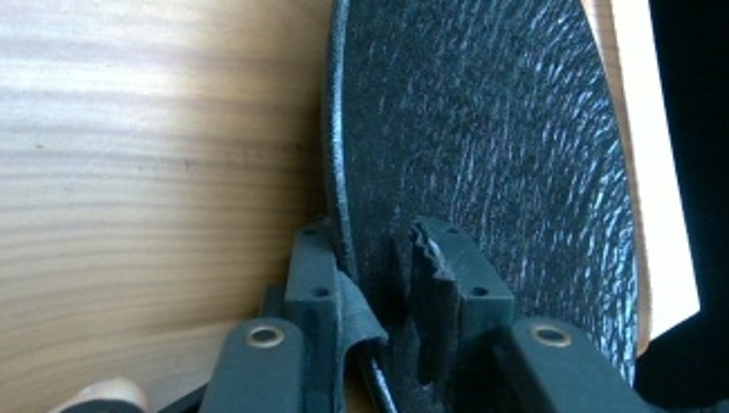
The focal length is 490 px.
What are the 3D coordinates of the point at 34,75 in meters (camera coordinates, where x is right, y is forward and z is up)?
(-0.056, 0.080, 0.022)

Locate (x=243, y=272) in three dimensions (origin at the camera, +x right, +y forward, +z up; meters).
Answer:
(-0.027, 0.107, -0.015)

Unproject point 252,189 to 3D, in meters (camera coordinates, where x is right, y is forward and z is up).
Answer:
(-0.026, 0.112, 0.004)

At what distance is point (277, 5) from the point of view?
12.5 cm

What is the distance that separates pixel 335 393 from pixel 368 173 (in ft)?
0.153

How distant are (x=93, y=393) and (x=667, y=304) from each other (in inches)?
17.46

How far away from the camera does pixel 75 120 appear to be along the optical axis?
84 mm

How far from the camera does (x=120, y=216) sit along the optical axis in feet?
0.288

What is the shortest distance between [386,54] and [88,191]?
0.072 meters

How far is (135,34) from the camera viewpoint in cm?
9.5

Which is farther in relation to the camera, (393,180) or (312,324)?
(393,180)

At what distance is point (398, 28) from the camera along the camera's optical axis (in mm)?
123

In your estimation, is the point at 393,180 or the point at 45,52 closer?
the point at 45,52

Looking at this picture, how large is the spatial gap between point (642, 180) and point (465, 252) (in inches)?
14.09

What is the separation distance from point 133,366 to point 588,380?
75 millimetres

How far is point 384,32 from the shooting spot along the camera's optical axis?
11.6 centimetres

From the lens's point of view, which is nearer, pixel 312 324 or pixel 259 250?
pixel 312 324

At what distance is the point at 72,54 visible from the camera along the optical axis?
0.280 feet

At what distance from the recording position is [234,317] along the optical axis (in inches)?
4.06

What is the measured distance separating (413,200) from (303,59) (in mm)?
48

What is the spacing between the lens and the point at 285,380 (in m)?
0.059
